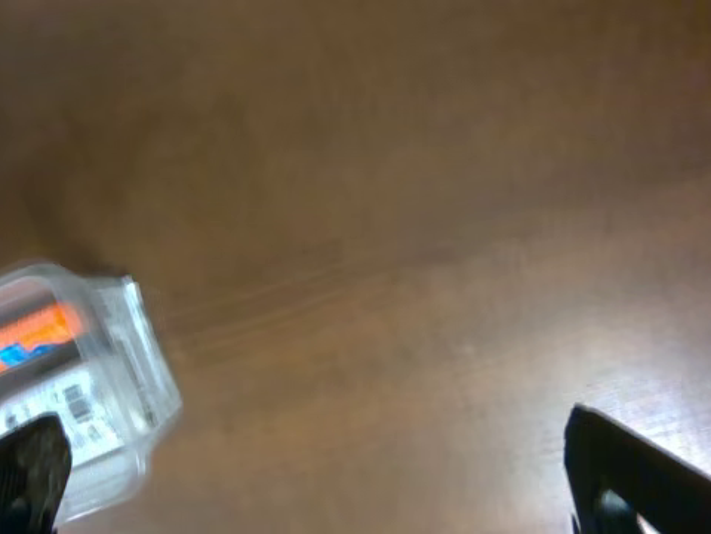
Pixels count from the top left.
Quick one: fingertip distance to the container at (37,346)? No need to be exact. 0.29m
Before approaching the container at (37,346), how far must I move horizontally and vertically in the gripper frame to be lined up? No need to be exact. left by 0.18m, then down by 0.11m
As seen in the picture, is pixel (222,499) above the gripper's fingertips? no
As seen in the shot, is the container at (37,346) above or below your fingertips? above
